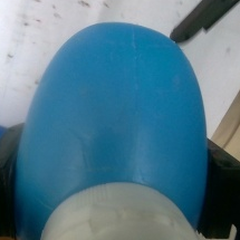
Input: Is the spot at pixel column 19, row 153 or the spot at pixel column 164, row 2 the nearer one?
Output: The spot at pixel column 19, row 153.
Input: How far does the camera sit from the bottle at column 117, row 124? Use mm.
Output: Around 69 mm.
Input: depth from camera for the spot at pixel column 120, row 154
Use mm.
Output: Around 66 mm.
